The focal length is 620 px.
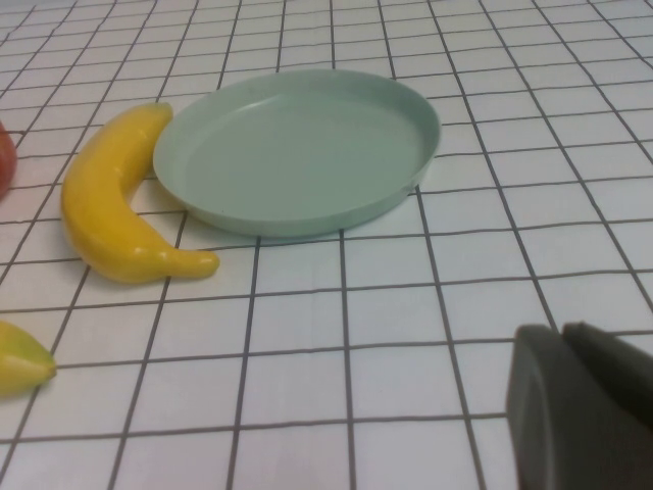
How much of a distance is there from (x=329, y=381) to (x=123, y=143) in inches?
8.77

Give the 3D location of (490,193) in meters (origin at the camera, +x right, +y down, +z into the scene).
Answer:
(0.102, -0.040, 0.383)

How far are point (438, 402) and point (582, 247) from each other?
0.435ft

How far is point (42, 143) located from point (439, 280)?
1.126 ft

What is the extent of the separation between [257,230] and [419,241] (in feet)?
0.306

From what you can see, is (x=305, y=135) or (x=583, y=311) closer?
(x=583, y=311)

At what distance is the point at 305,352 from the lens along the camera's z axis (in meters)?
0.297

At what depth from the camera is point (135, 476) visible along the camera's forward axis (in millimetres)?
255

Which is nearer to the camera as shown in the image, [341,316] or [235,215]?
[341,316]

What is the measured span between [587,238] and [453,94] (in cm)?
19.6

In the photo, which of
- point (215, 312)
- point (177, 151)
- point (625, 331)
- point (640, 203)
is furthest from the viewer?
point (177, 151)

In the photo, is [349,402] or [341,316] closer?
[349,402]

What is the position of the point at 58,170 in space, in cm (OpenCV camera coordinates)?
(-19.3, -6.3, 45.3)

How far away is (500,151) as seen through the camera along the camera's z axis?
42.0 cm

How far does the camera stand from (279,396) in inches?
10.96

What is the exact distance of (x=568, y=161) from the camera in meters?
0.403

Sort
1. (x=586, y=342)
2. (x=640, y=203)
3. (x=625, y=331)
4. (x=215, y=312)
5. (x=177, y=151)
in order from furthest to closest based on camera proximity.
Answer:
(x=177, y=151), (x=640, y=203), (x=215, y=312), (x=625, y=331), (x=586, y=342)

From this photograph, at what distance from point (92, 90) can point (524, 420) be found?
547 millimetres

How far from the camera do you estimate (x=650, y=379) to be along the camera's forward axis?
0.093 metres

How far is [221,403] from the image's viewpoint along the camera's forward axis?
0.279 metres

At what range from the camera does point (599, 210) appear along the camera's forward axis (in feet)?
1.182

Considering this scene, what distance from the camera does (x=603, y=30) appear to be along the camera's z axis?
0.564 meters

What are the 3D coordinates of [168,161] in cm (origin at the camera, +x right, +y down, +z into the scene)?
(-10.4, -6.5, 41.6)
